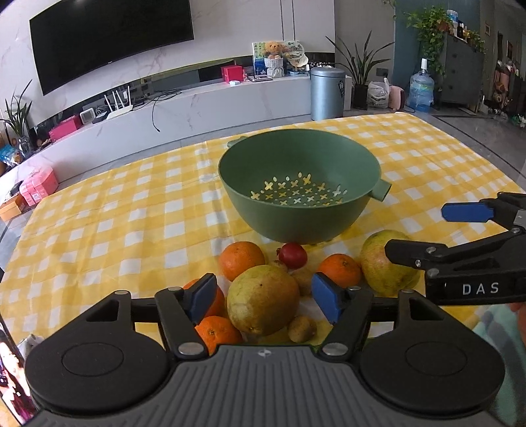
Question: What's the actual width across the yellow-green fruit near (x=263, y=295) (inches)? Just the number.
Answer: 2.3

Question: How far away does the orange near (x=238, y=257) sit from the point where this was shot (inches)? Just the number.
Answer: 9.4

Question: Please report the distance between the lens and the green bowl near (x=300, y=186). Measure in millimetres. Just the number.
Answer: 381

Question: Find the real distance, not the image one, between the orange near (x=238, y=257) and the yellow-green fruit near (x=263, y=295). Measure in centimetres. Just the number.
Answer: 6.6

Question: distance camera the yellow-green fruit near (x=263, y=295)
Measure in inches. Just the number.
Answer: 7.1

